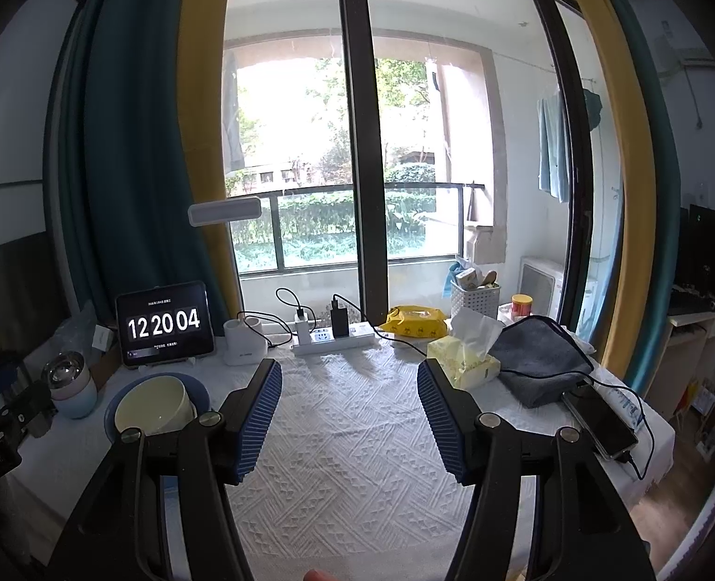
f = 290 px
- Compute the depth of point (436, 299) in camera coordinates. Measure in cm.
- 237.2 cm or so.
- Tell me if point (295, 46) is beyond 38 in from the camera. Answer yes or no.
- Yes.
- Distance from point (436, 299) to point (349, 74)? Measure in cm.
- I get 200.7 cm.
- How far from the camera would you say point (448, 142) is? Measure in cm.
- Its depth is about 203.1 cm.
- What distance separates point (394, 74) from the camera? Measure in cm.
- I'd estimate 179.5 cm.
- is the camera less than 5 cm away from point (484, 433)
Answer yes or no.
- No.
